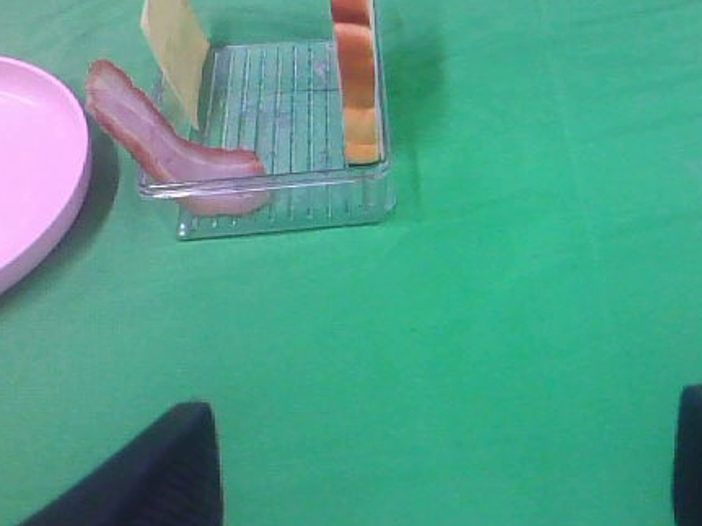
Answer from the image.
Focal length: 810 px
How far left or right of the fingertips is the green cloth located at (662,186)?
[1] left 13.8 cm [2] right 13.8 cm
2
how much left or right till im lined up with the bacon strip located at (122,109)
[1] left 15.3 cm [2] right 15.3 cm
1
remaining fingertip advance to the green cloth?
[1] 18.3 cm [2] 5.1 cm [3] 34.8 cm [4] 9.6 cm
3
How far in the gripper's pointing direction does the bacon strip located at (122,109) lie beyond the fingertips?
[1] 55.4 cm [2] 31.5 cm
2
